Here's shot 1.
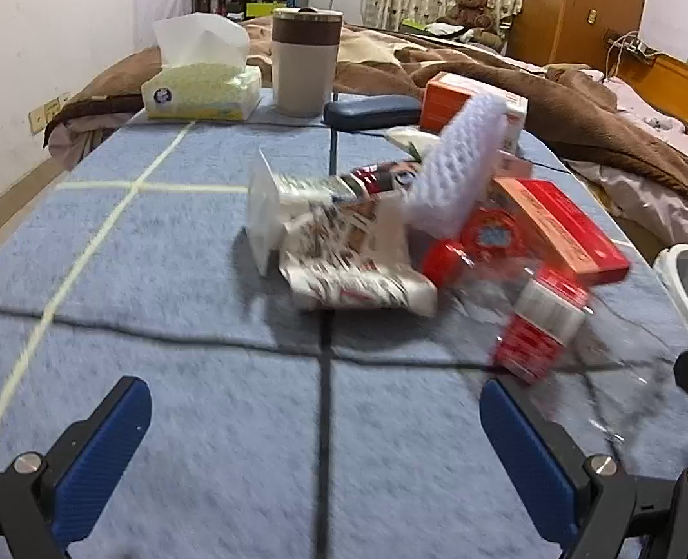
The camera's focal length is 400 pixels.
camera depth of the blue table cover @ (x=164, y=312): 20.7 cm
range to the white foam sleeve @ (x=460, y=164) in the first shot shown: 22.3 cm
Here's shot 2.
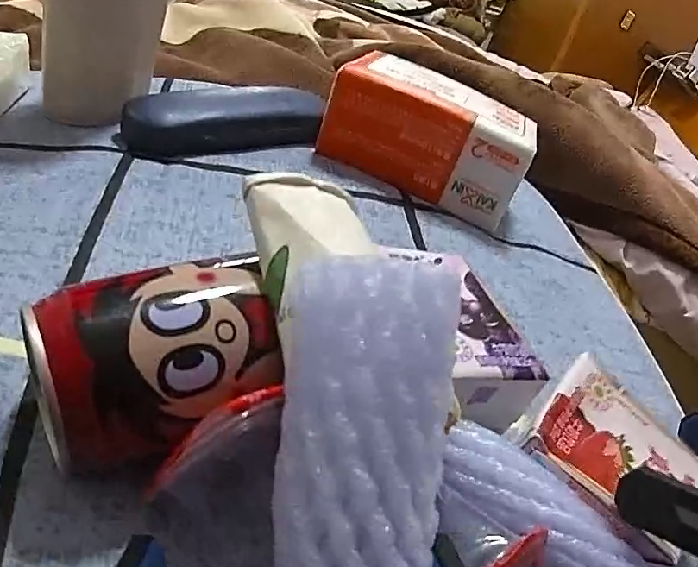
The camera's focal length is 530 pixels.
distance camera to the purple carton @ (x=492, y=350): 17.2 cm
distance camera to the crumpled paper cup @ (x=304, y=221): 14.6 cm
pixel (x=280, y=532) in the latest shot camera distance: 9.4 cm
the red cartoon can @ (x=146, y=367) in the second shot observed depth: 11.4 cm
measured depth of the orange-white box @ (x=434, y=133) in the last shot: 31.4 cm
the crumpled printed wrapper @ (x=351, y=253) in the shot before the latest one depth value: 23.4 cm
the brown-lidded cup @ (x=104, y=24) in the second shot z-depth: 26.6 cm
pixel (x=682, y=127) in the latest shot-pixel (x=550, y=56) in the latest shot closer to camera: pixel (x=682, y=127) in the latest shot
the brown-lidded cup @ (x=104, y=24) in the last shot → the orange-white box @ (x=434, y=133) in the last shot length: 20.5 cm
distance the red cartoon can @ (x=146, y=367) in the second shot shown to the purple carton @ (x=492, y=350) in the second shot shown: 11.1 cm
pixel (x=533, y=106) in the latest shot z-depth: 67.5 cm
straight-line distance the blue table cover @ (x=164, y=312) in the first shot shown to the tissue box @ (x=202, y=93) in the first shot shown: 31.2 cm
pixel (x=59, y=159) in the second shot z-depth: 25.5 cm
